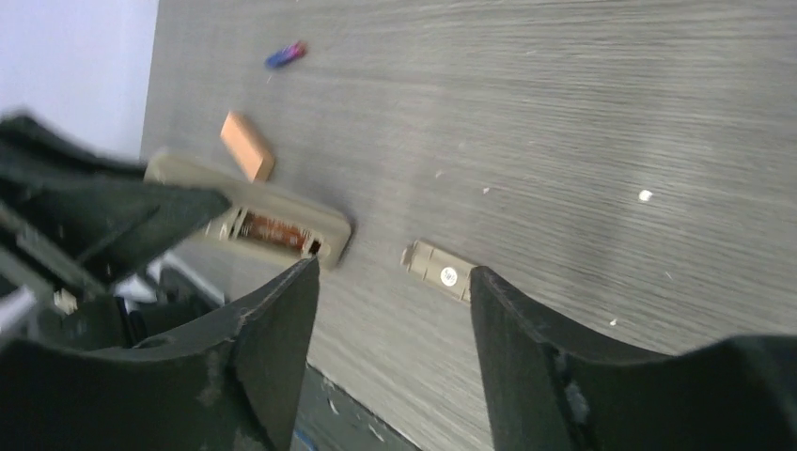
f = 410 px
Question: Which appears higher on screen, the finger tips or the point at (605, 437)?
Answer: the finger tips

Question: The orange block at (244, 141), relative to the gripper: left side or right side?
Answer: left

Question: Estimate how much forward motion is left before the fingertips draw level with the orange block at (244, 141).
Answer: 0.210m

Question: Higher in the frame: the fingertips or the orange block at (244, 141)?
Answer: the orange block at (244, 141)

